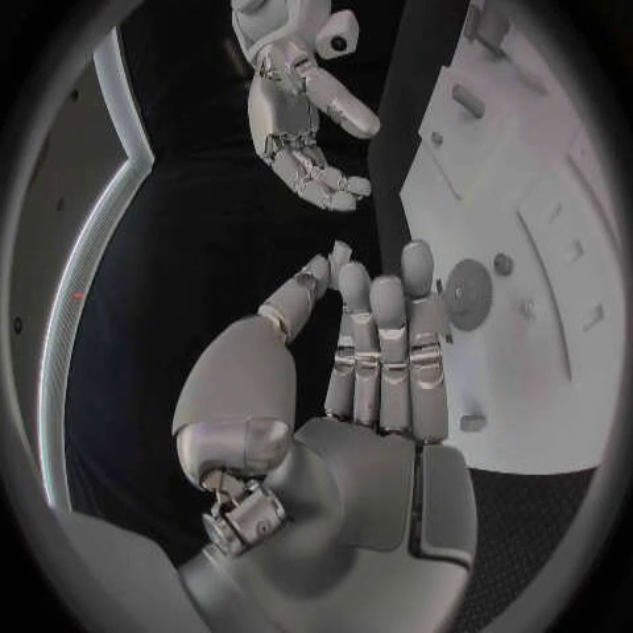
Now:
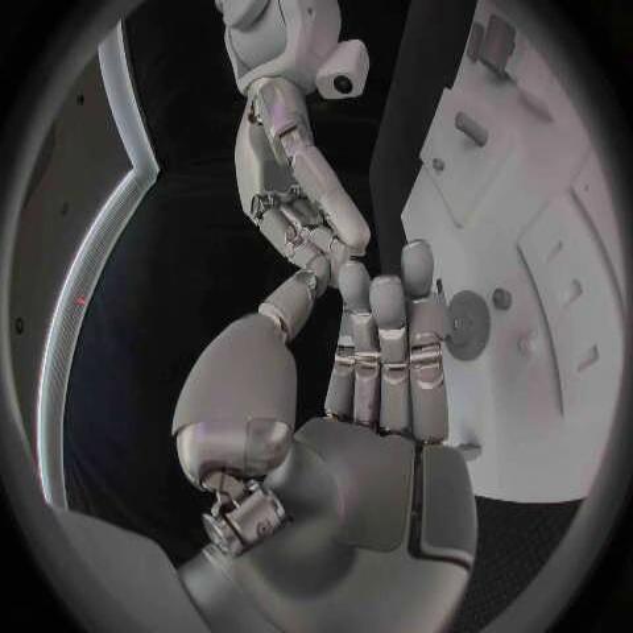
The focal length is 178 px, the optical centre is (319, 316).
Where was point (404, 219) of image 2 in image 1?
[403, 198]
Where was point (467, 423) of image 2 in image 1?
[470, 394]
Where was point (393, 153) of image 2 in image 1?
[392, 132]
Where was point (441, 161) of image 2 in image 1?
[439, 135]
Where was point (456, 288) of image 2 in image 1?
[458, 257]
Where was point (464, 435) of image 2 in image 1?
[468, 407]
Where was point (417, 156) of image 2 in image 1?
[416, 132]
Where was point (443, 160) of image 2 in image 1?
[442, 133]
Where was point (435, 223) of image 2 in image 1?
[435, 197]
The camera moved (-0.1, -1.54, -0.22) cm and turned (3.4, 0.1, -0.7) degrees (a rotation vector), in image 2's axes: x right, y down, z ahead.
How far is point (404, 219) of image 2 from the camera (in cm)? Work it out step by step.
In image 1: (403, 198)
Lens distortion: too large to triangulate
Depth ≈ 32.9 cm
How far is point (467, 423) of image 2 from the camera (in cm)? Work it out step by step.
In image 1: (470, 394)
Lens distortion: too large to triangulate
Depth ≈ 13.6 cm
